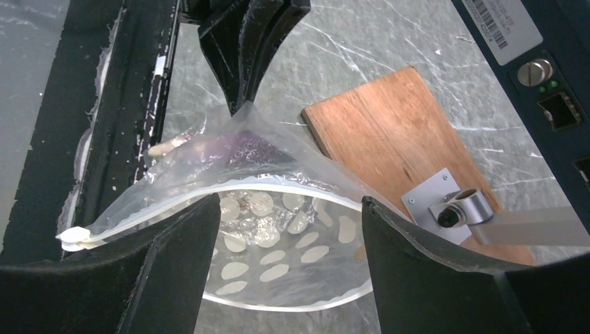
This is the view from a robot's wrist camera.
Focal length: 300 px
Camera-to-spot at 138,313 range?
0.075 metres
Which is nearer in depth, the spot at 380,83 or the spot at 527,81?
the spot at 527,81
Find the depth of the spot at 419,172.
0.439 metres
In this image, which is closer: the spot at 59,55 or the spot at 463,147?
the spot at 59,55
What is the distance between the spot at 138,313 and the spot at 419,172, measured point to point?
0.424 metres
